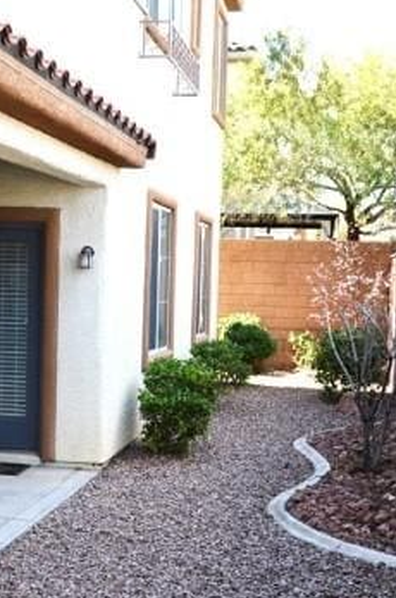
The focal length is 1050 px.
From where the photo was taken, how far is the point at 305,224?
90.8 feet

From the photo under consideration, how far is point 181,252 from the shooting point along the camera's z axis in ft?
47.8

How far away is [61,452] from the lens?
10202mm

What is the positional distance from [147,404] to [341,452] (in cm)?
209

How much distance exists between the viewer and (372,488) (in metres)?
8.89

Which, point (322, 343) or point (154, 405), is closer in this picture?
point (154, 405)

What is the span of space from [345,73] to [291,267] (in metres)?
6.88

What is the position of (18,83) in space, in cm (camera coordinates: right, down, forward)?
(-112, -133, 652)

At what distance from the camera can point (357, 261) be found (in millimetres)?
20703

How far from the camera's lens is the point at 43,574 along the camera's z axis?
6597mm

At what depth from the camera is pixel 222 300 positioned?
70.3ft

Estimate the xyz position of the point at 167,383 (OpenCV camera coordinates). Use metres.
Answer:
(-0.31, 0.88, 10.84)

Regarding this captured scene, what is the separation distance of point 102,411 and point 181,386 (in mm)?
1108

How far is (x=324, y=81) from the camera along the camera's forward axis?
25.8 metres

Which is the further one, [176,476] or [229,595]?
[176,476]

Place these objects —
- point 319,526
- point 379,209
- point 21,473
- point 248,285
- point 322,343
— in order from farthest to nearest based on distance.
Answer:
point 379,209
point 248,285
point 322,343
point 21,473
point 319,526

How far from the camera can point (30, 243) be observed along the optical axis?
33.9ft

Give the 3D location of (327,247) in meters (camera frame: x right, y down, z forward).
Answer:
(2.56, -1.01, 21.06)

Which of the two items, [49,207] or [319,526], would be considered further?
[49,207]

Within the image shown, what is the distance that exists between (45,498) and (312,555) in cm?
256

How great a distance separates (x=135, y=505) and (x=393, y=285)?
8.71 m

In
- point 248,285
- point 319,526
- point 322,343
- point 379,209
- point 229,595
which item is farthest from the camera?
point 379,209

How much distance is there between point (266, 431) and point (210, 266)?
223 inches
